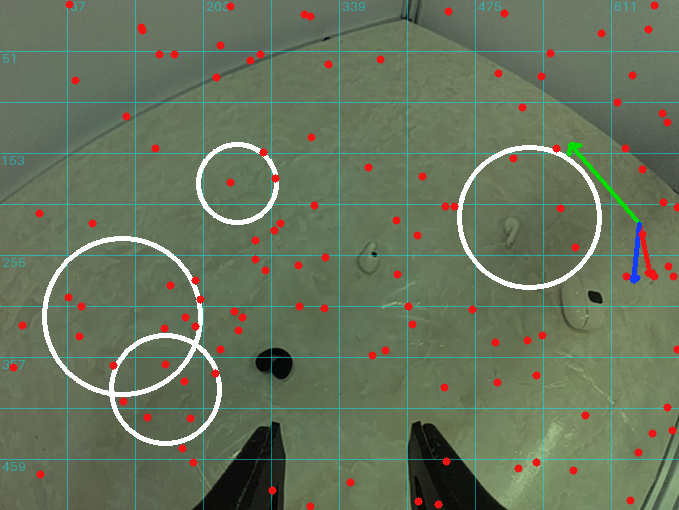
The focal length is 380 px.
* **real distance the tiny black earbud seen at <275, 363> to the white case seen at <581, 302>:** 27 cm.
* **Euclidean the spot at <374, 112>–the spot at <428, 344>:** 30 cm.
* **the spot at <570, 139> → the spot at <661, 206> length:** 18 cm.
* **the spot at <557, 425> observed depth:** 24 cm.
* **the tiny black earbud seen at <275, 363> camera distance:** 26 cm.
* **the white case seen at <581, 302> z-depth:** 29 cm.
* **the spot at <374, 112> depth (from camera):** 45 cm.
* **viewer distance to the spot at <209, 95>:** 46 cm.
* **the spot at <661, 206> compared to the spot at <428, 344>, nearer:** The spot at <428, 344>.
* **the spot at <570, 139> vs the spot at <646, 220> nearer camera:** The spot at <646, 220>.
